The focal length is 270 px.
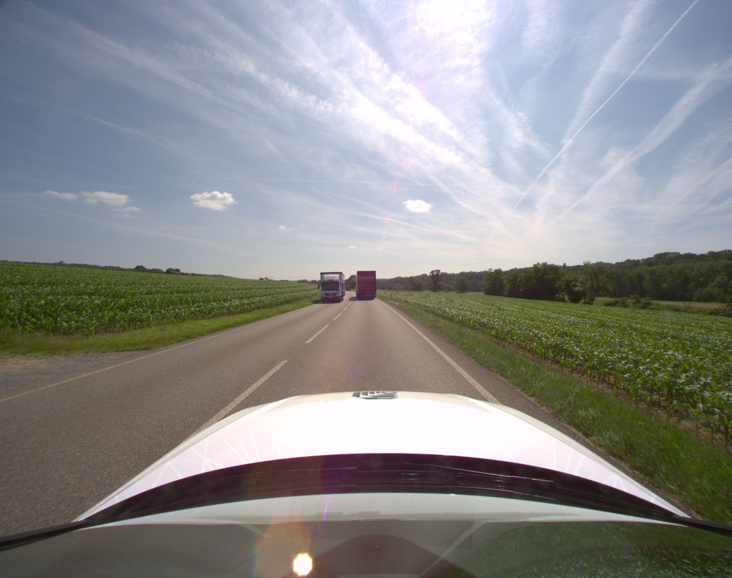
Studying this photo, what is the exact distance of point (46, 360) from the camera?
6435 millimetres

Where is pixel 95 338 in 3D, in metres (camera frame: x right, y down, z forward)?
(-8.76, 1.62, 8.70)

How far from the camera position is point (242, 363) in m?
5.79

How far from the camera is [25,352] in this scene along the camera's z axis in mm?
6926

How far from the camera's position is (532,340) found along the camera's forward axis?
10.2m

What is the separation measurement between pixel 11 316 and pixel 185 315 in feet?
16.9

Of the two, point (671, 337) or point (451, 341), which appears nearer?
point (451, 341)

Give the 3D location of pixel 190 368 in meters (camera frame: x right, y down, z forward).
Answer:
(-3.66, 1.62, 5.54)

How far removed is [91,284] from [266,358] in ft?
90.7

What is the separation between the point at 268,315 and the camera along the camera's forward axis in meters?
16.0

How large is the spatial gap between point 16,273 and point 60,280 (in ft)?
17.5

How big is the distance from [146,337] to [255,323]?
15.5 ft

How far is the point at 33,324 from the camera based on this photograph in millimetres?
9323

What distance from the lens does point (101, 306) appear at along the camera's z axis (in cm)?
1241

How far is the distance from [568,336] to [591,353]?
4.40 metres

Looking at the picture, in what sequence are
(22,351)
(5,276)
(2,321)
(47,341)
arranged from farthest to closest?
(5,276), (2,321), (47,341), (22,351)

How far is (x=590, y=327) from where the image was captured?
1533 centimetres

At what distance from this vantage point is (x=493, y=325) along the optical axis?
43.4ft

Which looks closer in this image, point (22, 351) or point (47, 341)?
point (22, 351)

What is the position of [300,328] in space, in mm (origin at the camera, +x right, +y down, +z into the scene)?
(-2883, 1632, 11128)

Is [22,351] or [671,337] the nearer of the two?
[22,351]

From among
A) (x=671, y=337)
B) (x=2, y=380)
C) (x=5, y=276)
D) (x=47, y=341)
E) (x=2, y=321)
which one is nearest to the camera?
(x=2, y=380)

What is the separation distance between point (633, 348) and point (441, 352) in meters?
7.97
